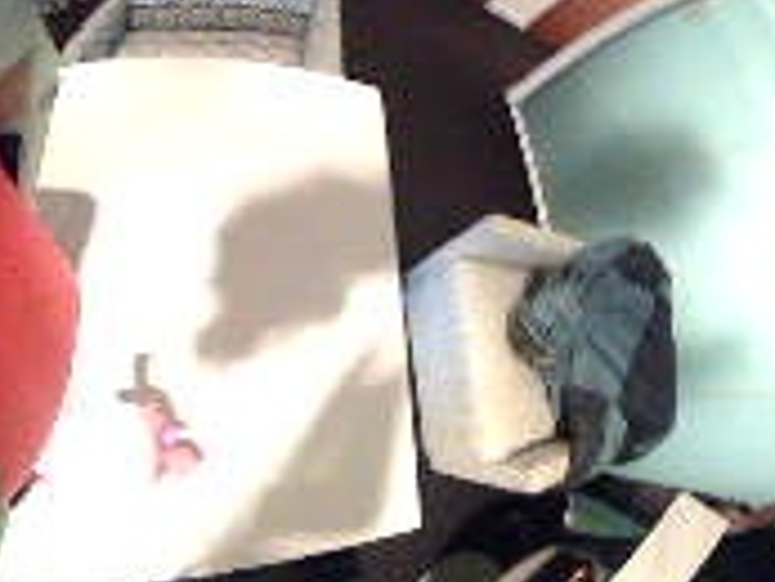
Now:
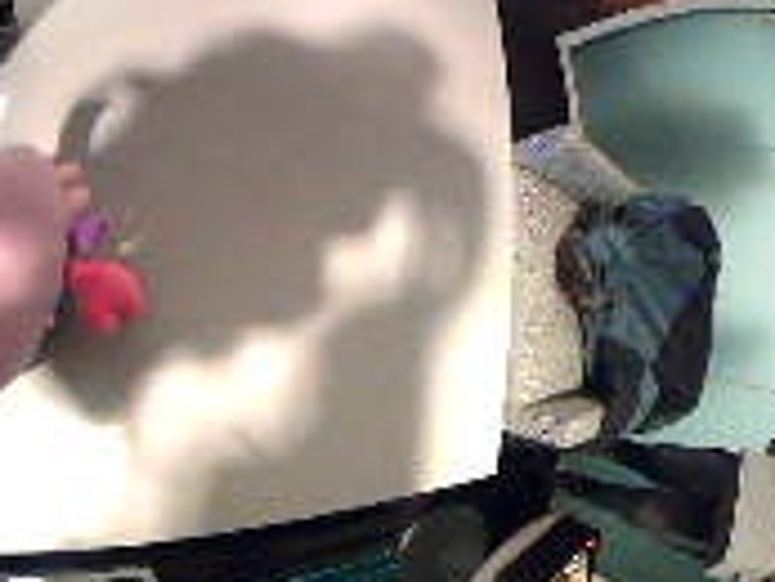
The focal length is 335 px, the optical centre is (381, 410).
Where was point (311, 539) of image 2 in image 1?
[301, 575]
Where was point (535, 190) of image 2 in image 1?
[478, 273]
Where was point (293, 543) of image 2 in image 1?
[290, 578]
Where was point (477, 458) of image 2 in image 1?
[402, 517]
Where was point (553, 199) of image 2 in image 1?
[497, 275]
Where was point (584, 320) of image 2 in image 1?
[545, 376]
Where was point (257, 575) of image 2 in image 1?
out of view
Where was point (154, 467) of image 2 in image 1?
[209, 536]
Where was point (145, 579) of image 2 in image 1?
out of view
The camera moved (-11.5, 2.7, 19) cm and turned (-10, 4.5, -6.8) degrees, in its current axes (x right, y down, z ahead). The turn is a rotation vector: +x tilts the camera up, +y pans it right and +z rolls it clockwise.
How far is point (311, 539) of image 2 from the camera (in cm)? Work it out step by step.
Same point in image 1: (301, 575)
Lens distortion: too large to triangulate
Depth by eye ≈ 29.2 cm
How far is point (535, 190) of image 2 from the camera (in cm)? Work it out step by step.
Same point in image 1: (478, 273)
Lens distortion: too large to triangulate
Depth by eye ≈ 74.3 cm
